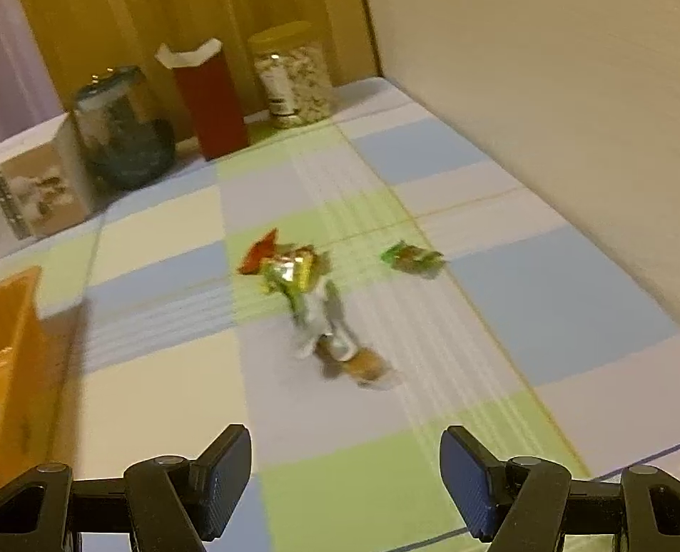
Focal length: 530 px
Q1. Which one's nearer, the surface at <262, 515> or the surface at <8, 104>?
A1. the surface at <262, 515>

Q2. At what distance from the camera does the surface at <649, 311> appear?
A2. 333 mm

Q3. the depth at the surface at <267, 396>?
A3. 361 mm

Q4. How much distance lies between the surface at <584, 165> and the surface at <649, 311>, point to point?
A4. 130 mm

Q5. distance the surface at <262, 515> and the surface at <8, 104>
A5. 1700 mm

